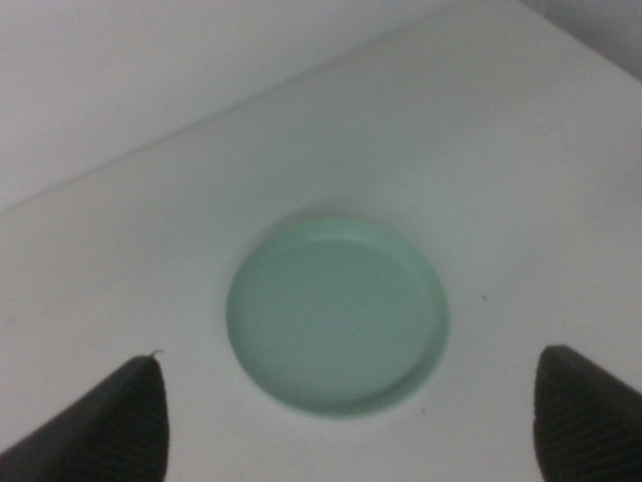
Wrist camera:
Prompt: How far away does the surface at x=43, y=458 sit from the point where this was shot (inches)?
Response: 3.2 inches, roughly.

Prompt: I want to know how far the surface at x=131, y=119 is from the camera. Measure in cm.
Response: About 62.1 centimeters.

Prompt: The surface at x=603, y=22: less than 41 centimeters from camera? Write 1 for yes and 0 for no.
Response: 0

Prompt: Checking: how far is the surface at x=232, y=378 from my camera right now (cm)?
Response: It's roughly 50.0 centimeters from the lens.

